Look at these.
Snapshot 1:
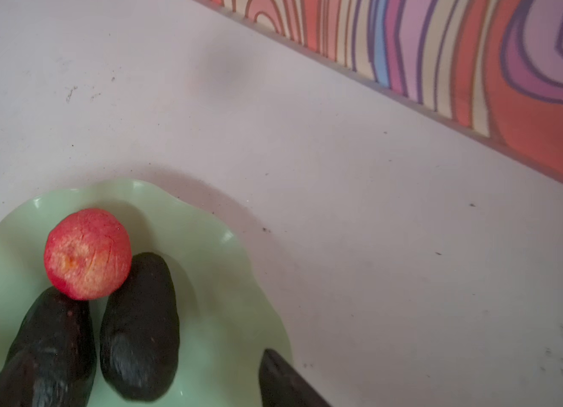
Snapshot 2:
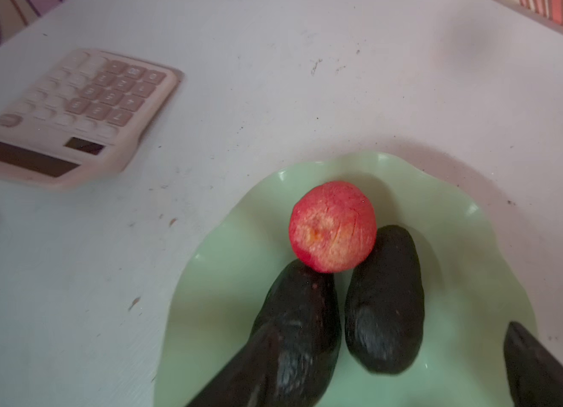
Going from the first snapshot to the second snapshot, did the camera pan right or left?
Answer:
Left.
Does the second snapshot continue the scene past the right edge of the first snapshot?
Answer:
No.
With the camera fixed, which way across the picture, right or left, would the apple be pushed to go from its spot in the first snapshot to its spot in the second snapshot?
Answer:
Right.
